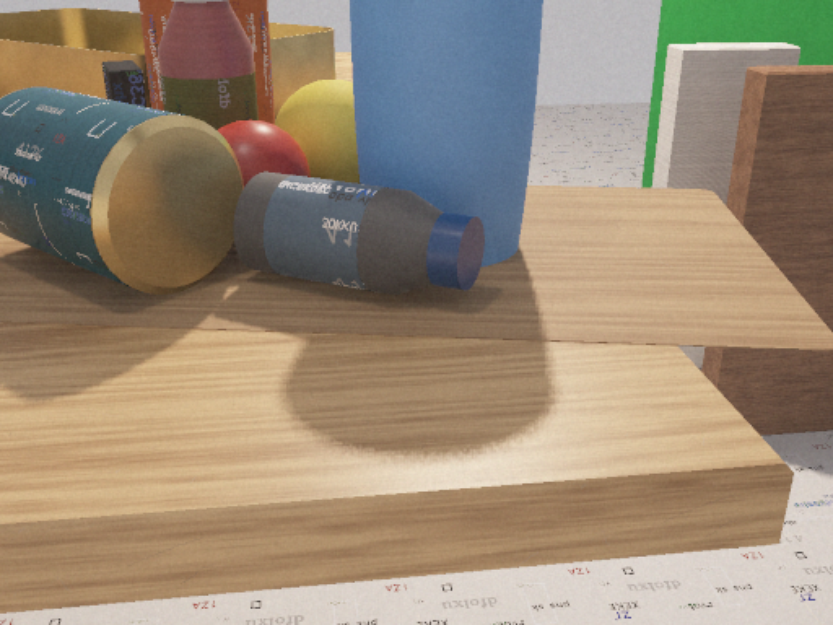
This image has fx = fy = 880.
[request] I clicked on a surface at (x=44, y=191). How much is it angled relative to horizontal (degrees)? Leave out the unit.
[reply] 77
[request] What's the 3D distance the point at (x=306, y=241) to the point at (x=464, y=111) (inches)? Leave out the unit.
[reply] 3
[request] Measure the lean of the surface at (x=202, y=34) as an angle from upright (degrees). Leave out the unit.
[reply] 26
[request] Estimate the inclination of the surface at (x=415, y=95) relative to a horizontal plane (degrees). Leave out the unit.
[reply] 89
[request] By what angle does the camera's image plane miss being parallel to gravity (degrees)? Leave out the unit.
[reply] 24
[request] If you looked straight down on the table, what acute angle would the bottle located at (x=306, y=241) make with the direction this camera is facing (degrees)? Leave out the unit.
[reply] 65
